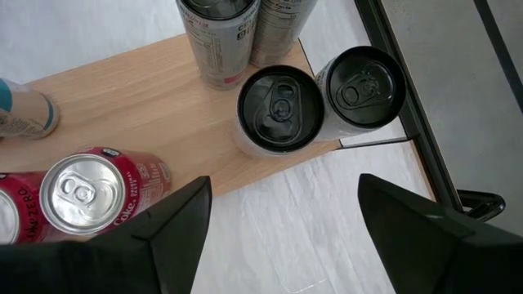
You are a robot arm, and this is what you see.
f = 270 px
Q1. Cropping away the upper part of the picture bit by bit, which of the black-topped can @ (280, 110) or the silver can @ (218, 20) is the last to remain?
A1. the black-topped can

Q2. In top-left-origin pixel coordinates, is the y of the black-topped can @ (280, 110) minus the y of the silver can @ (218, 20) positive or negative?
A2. positive

